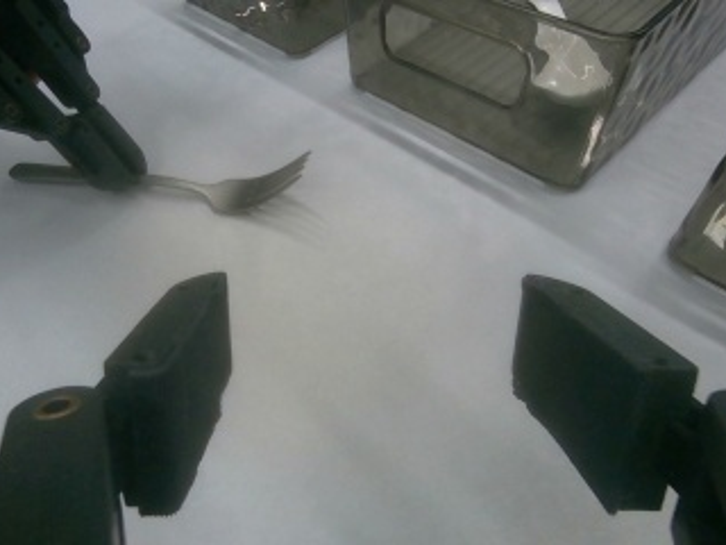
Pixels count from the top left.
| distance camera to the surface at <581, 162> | 8.7 inches. |
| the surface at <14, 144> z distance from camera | 11.6 inches. |
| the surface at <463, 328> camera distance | 7.8 inches. |
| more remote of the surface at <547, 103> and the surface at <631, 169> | The surface at <631, 169>. |
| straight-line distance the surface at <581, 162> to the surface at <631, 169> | 1.6 inches. |
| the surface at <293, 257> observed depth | 8.9 inches. |
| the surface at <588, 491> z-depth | 6.4 inches. |
